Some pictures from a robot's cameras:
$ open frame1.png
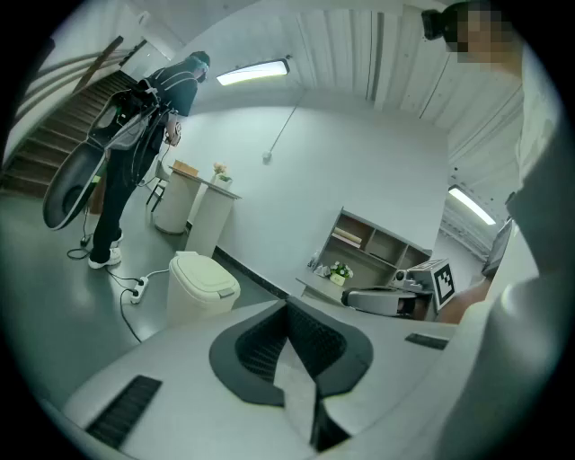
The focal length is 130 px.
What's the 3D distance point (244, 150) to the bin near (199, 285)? around 1.83 m
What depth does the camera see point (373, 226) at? around 1.10 m
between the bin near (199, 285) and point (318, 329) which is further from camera the bin near (199, 285)
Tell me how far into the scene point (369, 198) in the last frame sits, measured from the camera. around 1.19 m
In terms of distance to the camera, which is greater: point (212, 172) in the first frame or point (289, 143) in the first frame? point (212, 172) in the first frame
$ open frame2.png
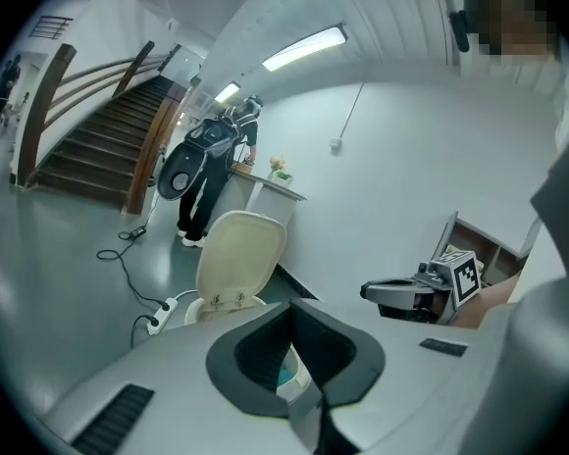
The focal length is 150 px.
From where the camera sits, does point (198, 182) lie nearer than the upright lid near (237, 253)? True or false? false
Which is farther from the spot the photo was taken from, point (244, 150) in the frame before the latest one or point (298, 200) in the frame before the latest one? point (244, 150) in the frame before the latest one
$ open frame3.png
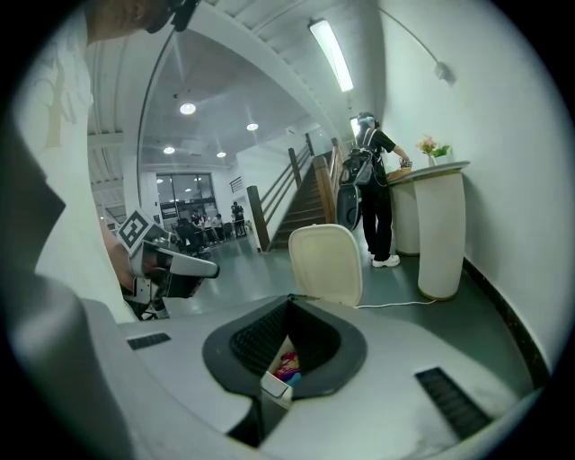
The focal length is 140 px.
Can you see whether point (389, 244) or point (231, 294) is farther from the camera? point (231, 294)
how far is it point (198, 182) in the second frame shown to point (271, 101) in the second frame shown around 2.17 m
